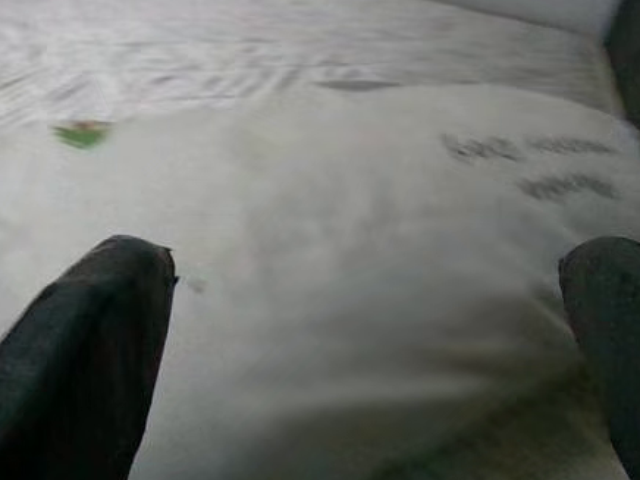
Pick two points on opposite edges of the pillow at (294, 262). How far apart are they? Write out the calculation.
Physical span ≈ 26.0 cm
Edges: (211, 110), (401, 456)
Span in pixels = √((401 − 211)² + (456 − 110)²) = 395 px
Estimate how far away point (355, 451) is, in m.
0.307
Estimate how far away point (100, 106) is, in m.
0.726
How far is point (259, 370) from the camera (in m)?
0.282
